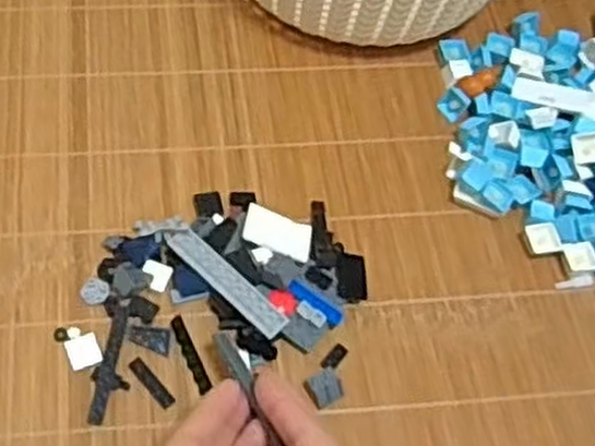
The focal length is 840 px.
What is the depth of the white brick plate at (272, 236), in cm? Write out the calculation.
Edges: (244, 221), (310, 248)
True size ≈ 4.2 cm
Apparent size = √((310 - 244)² + (248 - 221)²) = 71 px
Distance = focal length × true size / apparent size = 840 × 4.2 / 71 = 49.7 cm
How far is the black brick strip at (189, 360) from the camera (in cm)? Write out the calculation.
Edges: (173, 317), (207, 393)
True size ≈ 4.5 cm
Apparent size = √((207 - 173)² + (393 - 317)²) = 83 px
Distance = focal length × true size / apparent size = 840 × 4.5 / 83 = 45.5 cm
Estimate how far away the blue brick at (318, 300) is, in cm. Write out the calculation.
Edges: (290, 281), (343, 320)
True size ≈ 3.6 cm
Apparent size = √((343 - 290)² + (320 - 281)²) = 66 px
Distance = focal length × true size / apparent size = 840 × 3.6 / 66 = 45.8 cm
